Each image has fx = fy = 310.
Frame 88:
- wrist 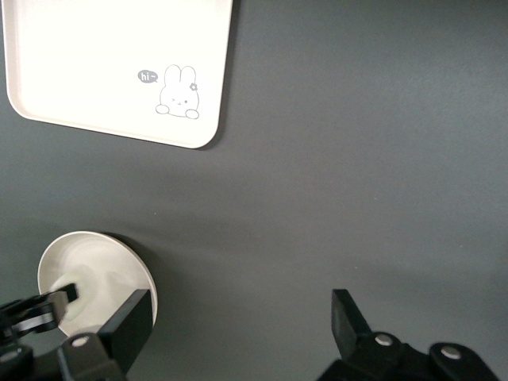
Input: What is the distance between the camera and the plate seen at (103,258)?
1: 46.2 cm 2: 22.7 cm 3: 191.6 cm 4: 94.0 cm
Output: 1
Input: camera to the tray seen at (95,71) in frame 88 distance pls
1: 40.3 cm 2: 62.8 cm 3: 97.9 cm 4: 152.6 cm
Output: 1
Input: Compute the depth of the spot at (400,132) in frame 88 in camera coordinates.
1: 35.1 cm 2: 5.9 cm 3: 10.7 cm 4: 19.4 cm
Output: 1
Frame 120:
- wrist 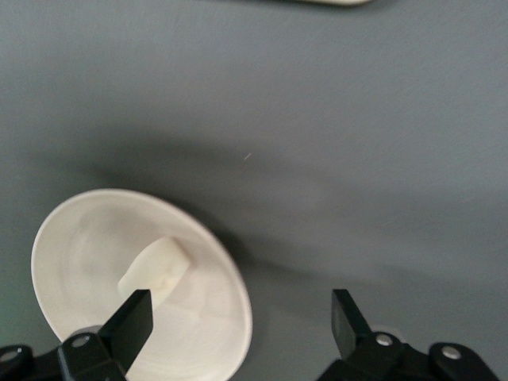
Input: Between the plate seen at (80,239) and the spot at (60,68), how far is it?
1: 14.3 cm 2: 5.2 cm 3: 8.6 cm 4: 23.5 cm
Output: 1
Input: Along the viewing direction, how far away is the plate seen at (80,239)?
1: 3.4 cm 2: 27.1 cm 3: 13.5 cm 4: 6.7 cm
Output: 2
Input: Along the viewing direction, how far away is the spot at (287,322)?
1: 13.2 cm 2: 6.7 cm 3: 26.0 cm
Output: 3
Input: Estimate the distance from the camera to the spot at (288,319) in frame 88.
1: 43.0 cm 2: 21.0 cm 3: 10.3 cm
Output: 1
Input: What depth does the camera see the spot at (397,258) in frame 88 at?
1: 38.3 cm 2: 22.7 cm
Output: 1
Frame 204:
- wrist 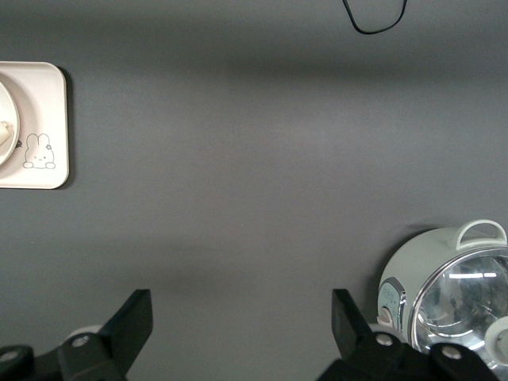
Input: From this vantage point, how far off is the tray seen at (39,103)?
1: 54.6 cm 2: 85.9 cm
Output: 1
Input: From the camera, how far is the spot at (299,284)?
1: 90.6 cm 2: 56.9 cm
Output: 2
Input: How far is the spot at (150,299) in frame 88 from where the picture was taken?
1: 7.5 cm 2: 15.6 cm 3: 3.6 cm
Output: 2
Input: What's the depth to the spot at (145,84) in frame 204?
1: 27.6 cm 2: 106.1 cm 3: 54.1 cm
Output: 3
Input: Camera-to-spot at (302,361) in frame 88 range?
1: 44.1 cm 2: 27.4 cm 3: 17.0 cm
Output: 1
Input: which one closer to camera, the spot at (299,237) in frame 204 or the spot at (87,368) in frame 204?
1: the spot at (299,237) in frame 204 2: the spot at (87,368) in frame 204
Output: 2
